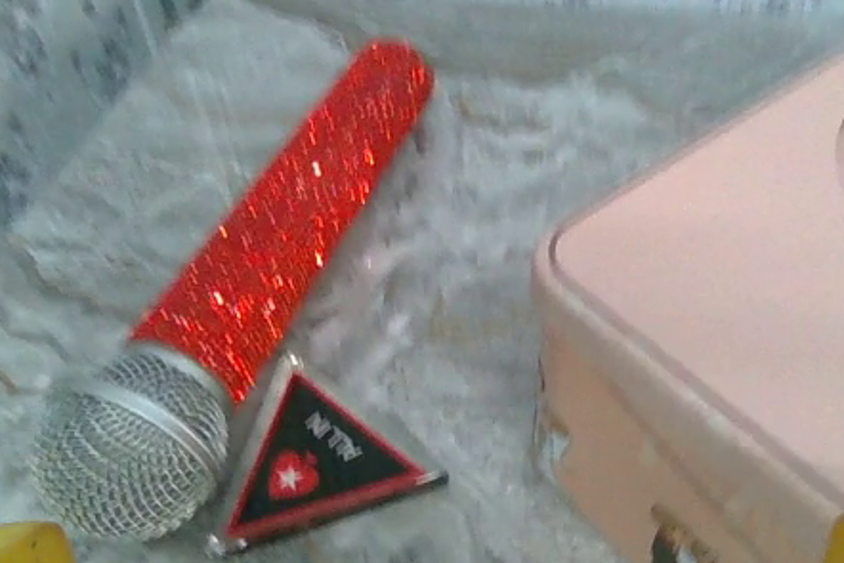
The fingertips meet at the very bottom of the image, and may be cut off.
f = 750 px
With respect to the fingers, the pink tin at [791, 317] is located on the right.
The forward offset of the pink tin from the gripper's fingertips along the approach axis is 65 millimetres.
